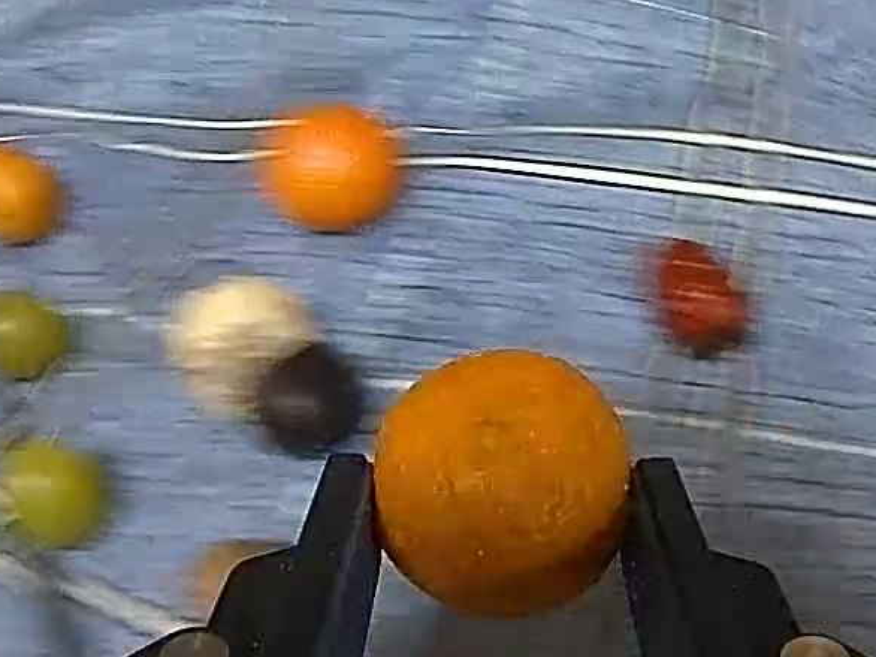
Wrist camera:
- Which side of the dark fruit near <307, 394>, left or right, should a spoon go if it must sit between the dark fruit near <307, 394> and the orange near <501, 482> in the picture?
- Right.
- Would a camera move just long enough to touch the dark fruit near <307, 394> be too short to touch the orange near <501, 482>?
- No.
- With a depth crop keeping only points farther than some threshold, which of the dark fruit near <307, 394> or the orange near <501, 482> could be kept while the other is removed?
- The dark fruit.
- For a viewer looking at a mirror reflection of this photo, which item sits on the left-hand side, the orange near <501, 482> or the dark fruit near <307, 394>?
- The orange.
